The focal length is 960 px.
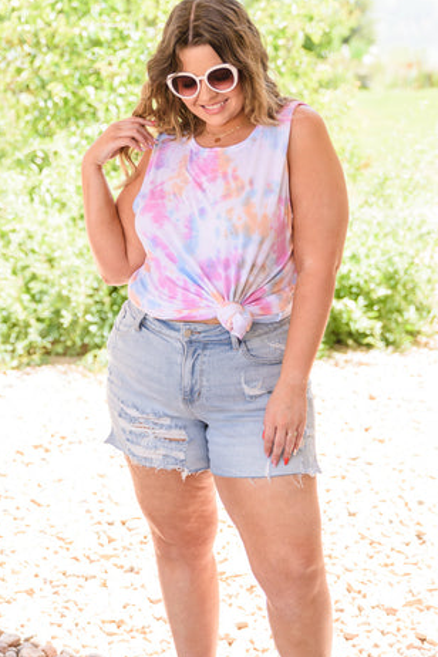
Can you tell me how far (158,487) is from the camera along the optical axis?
1.89m

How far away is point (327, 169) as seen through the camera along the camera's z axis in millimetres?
1724

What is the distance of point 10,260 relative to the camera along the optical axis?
5.89 metres

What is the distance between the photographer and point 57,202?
6.23m

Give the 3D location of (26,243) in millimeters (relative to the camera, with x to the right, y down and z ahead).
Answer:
(-1183, -518, 5910)

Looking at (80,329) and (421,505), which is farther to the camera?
(80,329)

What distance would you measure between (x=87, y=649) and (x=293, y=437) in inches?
52.2

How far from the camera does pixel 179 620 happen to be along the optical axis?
211cm

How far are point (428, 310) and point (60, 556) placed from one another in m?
3.62

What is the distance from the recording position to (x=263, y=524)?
5.83ft

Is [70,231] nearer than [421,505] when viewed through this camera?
No

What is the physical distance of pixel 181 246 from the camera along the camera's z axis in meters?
1.78

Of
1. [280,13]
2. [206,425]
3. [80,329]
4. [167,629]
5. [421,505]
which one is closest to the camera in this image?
[206,425]

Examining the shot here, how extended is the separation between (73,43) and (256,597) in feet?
15.3

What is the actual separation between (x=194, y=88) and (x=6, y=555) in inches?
83.0

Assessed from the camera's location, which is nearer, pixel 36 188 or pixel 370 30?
pixel 36 188

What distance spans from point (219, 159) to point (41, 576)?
6.17 feet

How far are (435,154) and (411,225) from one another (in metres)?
0.80

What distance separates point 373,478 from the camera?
156 inches

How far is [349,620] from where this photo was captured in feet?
9.34

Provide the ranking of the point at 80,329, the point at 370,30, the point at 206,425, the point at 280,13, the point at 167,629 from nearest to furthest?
the point at 206,425
the point at 167,629
the point at 80,329
the point at 280,13
the point at 370,30

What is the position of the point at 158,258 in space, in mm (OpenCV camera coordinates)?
(-114, -133, 1818)

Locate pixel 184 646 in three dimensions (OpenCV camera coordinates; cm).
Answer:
(-8, 72, 215)
